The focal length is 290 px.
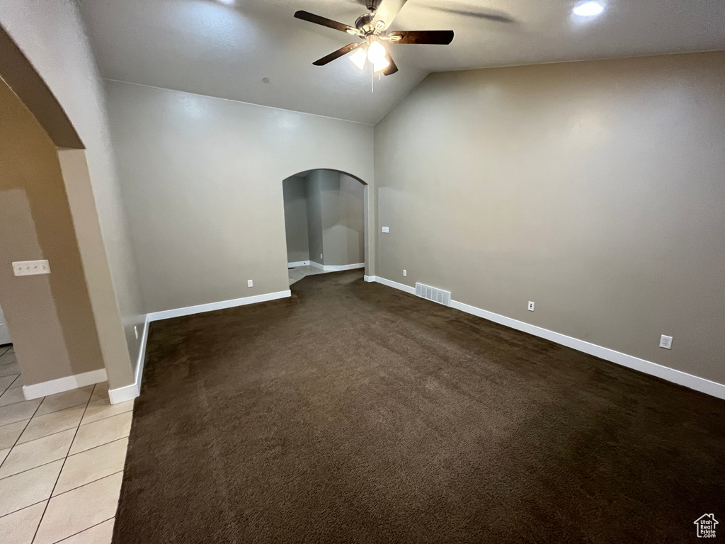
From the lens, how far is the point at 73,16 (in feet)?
6.83

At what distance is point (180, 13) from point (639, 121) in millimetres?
4239

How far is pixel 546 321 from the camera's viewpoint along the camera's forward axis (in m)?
3.40

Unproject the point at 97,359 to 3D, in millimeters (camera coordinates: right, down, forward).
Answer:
(-2452, 809, 2656)

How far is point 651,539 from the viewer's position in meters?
1.36

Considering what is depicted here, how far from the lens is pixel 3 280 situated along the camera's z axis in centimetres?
226

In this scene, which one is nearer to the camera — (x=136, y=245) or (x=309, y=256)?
(x=136, y=245)

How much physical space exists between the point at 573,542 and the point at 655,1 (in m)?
3.12

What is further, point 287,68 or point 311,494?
point 287,68

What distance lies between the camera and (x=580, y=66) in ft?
9.16

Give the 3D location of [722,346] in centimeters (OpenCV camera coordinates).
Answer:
(292, 60, 233)

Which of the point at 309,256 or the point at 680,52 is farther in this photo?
the point at 309,256

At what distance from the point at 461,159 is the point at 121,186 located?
4.43 metres

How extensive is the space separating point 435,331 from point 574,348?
4.90 ft

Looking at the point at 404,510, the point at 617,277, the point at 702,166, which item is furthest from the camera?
the point at 617,277

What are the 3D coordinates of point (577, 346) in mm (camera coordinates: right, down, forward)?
(2356, 811, 3148)

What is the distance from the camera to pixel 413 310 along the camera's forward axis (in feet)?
14.4

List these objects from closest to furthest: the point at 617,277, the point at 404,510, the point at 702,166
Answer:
1. the point at 404,510
2. the point at 702,166
3. the point at 617,277

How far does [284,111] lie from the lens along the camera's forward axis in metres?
4.50

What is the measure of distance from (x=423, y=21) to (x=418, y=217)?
2542 mm

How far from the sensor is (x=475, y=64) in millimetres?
3471

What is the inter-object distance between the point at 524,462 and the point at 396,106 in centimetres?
507

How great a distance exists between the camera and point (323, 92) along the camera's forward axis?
416cm
